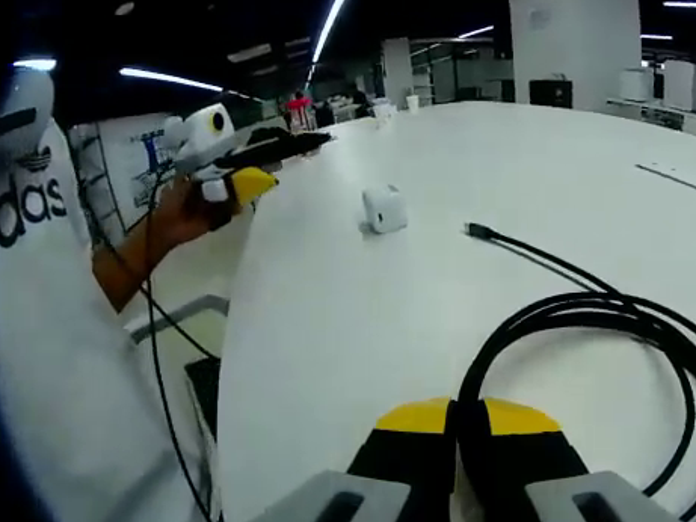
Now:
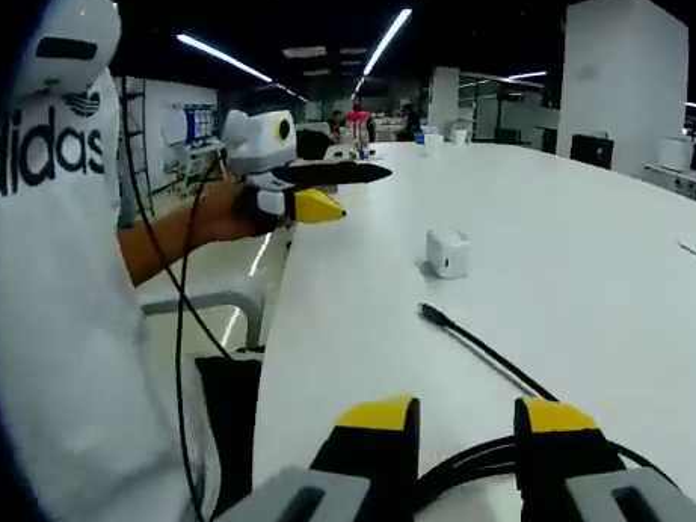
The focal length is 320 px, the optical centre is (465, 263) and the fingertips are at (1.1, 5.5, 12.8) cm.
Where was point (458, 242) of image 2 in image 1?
[389, 194]
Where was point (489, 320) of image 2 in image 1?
[427, 264]
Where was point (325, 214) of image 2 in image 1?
[260, 188]
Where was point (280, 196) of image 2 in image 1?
[220, 183]
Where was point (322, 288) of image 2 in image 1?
[271, 268]
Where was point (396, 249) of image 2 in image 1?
[335, 215]
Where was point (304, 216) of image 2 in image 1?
[243, 195]
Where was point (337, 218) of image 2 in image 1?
[270, 187]
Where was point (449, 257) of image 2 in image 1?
[381, 211]
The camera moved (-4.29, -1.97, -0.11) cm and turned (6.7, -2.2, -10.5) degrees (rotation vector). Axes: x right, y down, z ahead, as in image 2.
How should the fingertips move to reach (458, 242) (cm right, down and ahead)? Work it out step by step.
In image 1: (389, 194)
Lens distortion: small
Without the rotation = (389, 194) rotated by (-6.7, 2.2, 10.5) degrees = (413, 221)
Disparity in x = 413 − 458 = -45 px
Pixels from centre = 413 − 465 = -52 px
Depth = (focal length × move right − pixels from centre × move ahead) ÷ disparity = (320 × (-4.29) − (-52) × (-0.11)) ÷ (-45) = (-1372.8 − 5.72) ÷ (-45) = -1378.52 ÷ (-45) = 30.6 cm
Right of the camera = (x − centre x) × depth ÷ focal length = (458 − 465) × 30.6 ÷ 320 = -0.7 cm
Down from the camera = (y − centre y) × depth ÷ focal length = (242 − 263) × 30.6 ÷ 320 = -2.0 cm
Offset = (right, down, depth) − fingertips = (-0.7, -2.0, 30.6) − (1.1, 5.5, 12.8) = (-1.8, -7.5, 17.8) cm
Between the fingers? no
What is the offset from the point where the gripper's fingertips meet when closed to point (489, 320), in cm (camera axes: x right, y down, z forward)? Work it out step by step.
In image 1: (427, 264)
Lens distortion: small
Without the rotation = (427, 264) rotated by (-6.7, 2.2, 10.5) degrees = (436, 295)
Disparity in x = 436 − 489 = -53 px
Pixels from centre = 436 − 465 = -29 px
Depth = (focal length × move right − pixels from centre × move ahead) ÷ disparity = (320 × (-4.29) − (-29) × (-0.11)) ÷ (-53) = (-1372.8 − 3.19) ÷ (-53) = -1375.99 ÷ (-53) = 26.0 cm
Right of the camera = (x − centre x) × depth ÷ focal length = (489 − 465) × 26.0 ÷ 320 = 1.9 cm
Down from the camera = (y − centre y) × depth ÷ focal length = (320 − 263) × 26.0 ÷ 320 = 4.6 cm
Offset = (right, down, depth) − fingertips = (1.9, 4.6, 26.0) − (1.1, 5.5, 12.8) = (0.8, -0.9, 13.2) cm
Between the fingers? no
